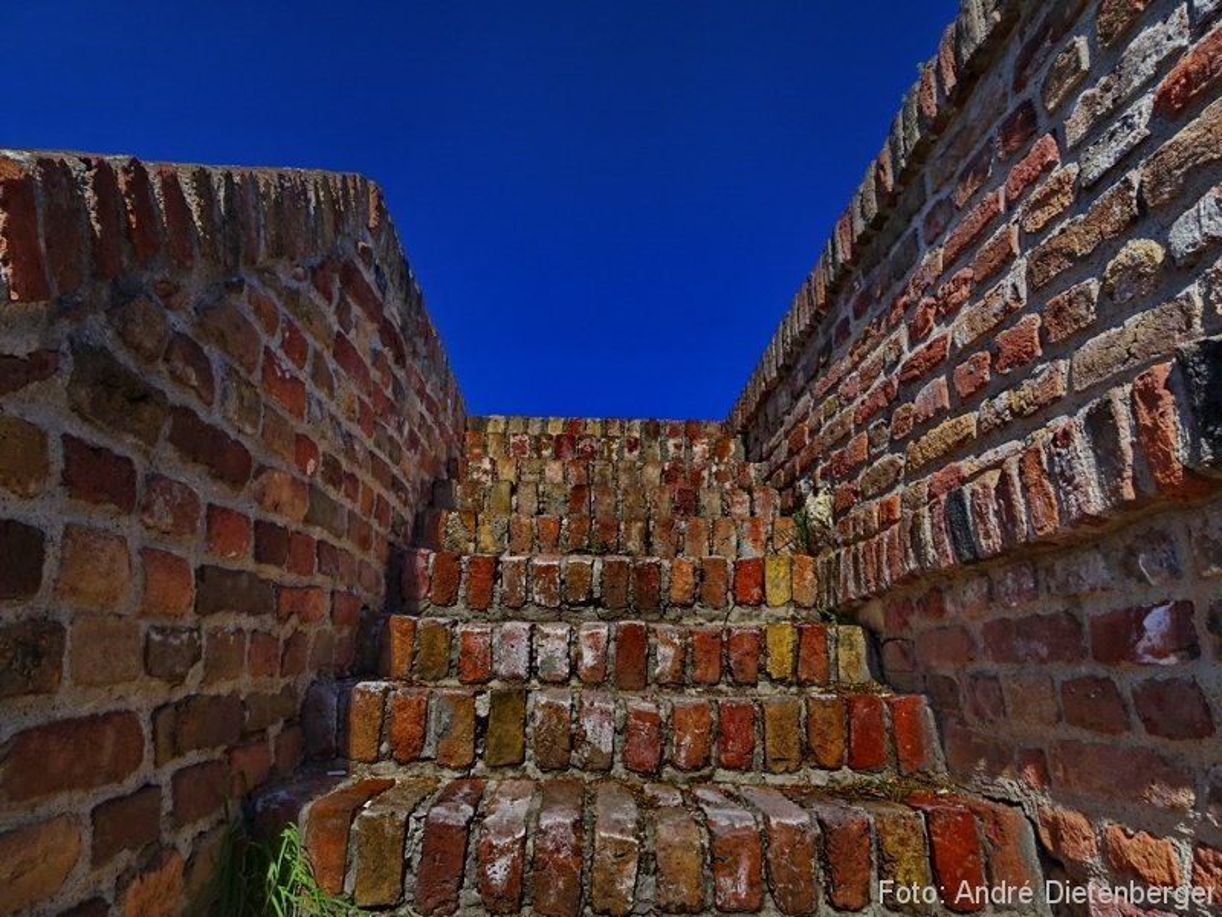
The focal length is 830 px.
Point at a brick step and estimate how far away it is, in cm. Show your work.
Position in the image: (637, 732)
Opposite edges: (312, 723), (935, 742)
Size in pixels = sqrt((935 - 312)^2 + (742 - 723)^2) = 623 px
Physical size: about 103.7 cm
Distance from the camera = focal length * physical size / size in pixels = 830 * 103.7 / 623 = 138.2 cm
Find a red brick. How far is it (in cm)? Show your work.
Position in the image: (1120, 774)
Opposite edges: (1048, 758), (1193, 790)
Size in pixels = sqrt((1193 - 1048)^2 + (790 - 758)^2) = 148 px
Physical size: about 17.7 cm
Distance from the camera = focal length * physical size / size in pixels = 830 * 17.7 / 148 = 99.3 cm
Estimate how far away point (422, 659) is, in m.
1.543
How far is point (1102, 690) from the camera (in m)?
1.024
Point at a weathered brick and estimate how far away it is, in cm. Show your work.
Position in the image: (385, 842)
Opposite edges: (365, 907), (404, 780)
Size in pixels = sqrt((404 - 365)^2 + (907 - 780)^2) = 133 px
Physical size: about 18.3 cm
Distance from the camera = focal length * physical size / size in pixels = 830 * 18.3 / 133 = 114.2 cm
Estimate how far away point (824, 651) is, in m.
1.568
